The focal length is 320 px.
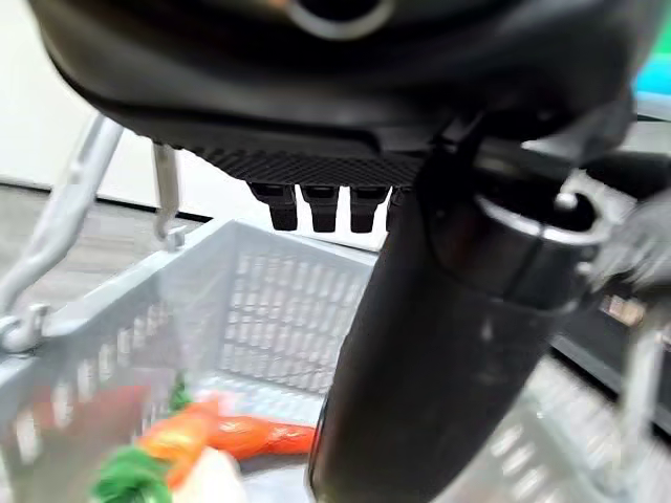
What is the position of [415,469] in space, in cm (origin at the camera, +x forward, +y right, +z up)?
(8.7, 1.7, -5.6)

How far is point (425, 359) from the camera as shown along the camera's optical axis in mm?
69

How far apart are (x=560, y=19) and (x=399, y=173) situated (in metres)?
0.037

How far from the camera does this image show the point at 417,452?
8.4 centimetres

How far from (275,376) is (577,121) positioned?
411 mm

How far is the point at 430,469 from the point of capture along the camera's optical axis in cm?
8.6

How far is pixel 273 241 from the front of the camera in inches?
13.87

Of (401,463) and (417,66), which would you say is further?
(401,463)

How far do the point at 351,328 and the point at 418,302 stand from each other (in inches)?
1.10

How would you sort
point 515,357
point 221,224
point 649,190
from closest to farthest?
point 515,357 → point 649,190 → point 221,224

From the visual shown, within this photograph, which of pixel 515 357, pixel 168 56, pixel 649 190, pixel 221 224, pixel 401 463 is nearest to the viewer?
pixel 168 56

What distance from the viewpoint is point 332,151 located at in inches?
2.36

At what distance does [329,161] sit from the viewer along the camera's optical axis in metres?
0.071

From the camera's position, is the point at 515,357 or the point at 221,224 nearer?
the point at 515,357

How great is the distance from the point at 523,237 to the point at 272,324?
36.2cm

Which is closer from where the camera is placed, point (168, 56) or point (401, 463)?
point (168, 56)

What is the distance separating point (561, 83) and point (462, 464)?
0.289 feet

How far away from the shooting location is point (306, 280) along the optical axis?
37.0 cm

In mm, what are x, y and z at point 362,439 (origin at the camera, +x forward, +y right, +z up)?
(88, 3, -48)

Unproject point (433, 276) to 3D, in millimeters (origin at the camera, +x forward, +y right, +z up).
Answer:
(61, 16, -2)

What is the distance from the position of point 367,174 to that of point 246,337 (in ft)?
1.165

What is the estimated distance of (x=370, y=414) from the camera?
0.083 m

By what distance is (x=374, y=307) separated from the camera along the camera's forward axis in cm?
7.5
